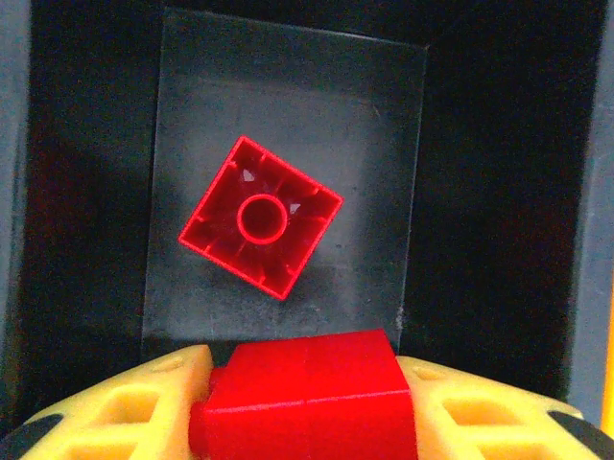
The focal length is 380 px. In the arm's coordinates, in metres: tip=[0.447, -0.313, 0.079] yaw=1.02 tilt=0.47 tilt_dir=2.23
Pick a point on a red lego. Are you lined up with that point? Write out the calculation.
Red lego: pixel (305, 393)
Spot straight below the gripper: (304, 373)
Offset right in the picture ≈ -0.005 m
Offset up in the picture ≈ 0.005 m, ignoring height (the point only appears below the landing spot because of the viewpoint)
Picture right, in the arm's axes = (cos(yaw), sin(yaw)) = (cos(1.02), sin(1.02)) = (0.523, 0.852)
Picture up, in the arm's axes = (-sin(yaw), cos(yaw)) = (-0.852, 0.523)
Move = offset right × picture right + offset up × picture up = -0.005 × (0.523, 0.852) + 0.005 × (-0.852, 0.523) = (-0.007, -0.002) m
New position = tip + move = (0.447, -0.313) + (-0.007, -0.002) = (0.440, -0.315) m
Distance to move = √((-0.007)² + (-0.002)²) = 0.007 m
Lined up (within 0.02 m)? 0.007 < 0.02, so yes
